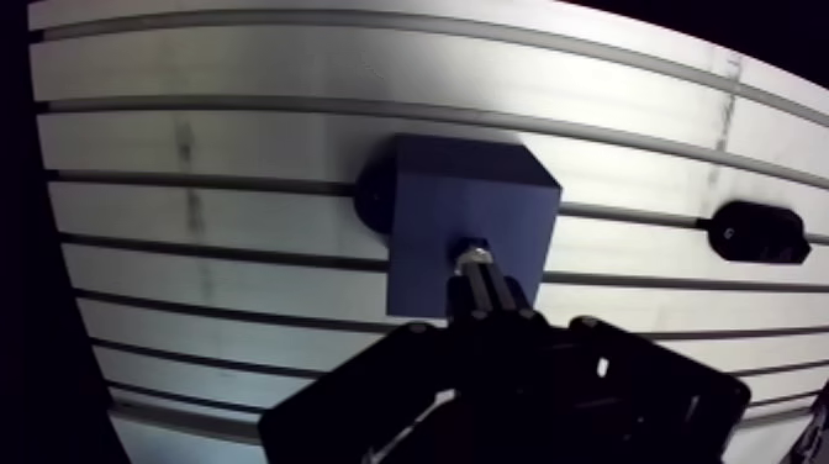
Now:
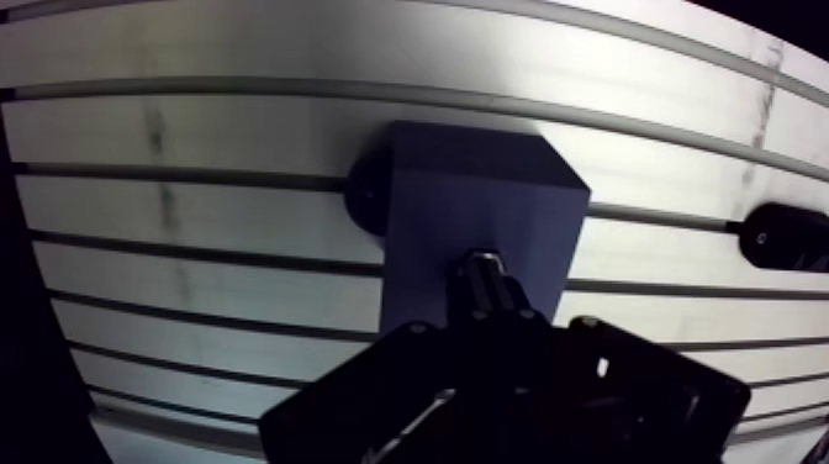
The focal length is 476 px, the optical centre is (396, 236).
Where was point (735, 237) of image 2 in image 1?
[704, 232]
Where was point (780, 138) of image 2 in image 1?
[742, 142]
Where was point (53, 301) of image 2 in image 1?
[79, 300]
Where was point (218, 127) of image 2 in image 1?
[243, 139]
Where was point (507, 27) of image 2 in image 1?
[495, 52]
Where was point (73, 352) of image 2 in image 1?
[95, 349]
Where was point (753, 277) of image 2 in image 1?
[724, 269]
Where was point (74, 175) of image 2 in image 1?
[105, 182]
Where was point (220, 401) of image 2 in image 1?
[235, 392]
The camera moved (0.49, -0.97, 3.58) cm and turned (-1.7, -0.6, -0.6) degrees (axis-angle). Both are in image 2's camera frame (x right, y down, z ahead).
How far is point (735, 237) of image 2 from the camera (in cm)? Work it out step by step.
Same point in image 1: (704, 232)
Lens distortion: too large to triangulate
Depth by eye: about 25.2 cm
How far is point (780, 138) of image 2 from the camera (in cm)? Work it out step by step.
Same point in image 1: (742, 142)
Lens distortion: too large to triangulate
Depth by eye: about 21.7 cm
